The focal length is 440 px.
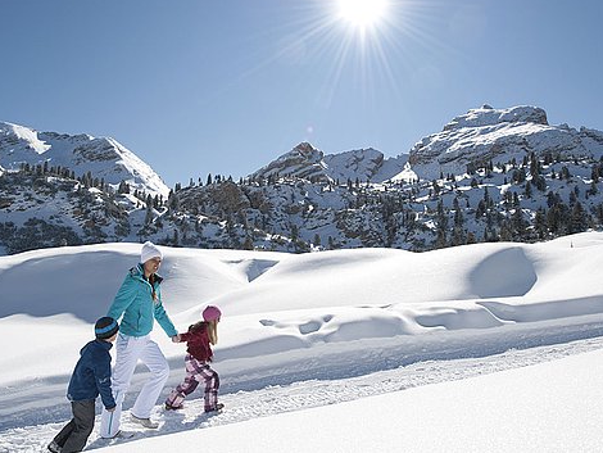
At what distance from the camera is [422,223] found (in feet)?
228

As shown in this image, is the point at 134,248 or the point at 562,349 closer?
the point at 562,349

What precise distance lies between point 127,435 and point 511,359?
18.9 feet

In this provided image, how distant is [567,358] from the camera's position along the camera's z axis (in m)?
5.89

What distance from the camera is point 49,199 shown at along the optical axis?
55.2m

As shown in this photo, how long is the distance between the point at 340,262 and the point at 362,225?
185 ft

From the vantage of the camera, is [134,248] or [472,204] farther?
[472,204]

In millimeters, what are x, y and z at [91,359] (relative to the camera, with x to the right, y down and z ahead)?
(-2155, 1369, 4509)

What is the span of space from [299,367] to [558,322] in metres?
5.62

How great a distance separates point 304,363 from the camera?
7.22m

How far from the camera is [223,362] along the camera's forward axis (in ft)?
22.8

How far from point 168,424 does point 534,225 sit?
6069 centimetres

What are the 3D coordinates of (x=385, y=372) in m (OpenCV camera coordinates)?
(1.28, 2.25, 7.00)

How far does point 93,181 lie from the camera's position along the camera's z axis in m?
66.6

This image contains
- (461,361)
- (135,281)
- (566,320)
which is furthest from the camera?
(566,320)

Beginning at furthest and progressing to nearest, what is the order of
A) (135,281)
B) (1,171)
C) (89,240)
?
(1,171), (89,240), (135,281)

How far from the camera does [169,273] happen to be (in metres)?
17.8

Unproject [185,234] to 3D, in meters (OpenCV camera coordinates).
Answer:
(-13.45, 0.88, 50.86)

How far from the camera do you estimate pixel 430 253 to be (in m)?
17.5

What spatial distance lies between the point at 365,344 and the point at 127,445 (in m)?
5.03

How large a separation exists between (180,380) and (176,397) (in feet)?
2.43

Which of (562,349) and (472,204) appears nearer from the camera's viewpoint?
(562,349)

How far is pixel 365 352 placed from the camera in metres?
7.71
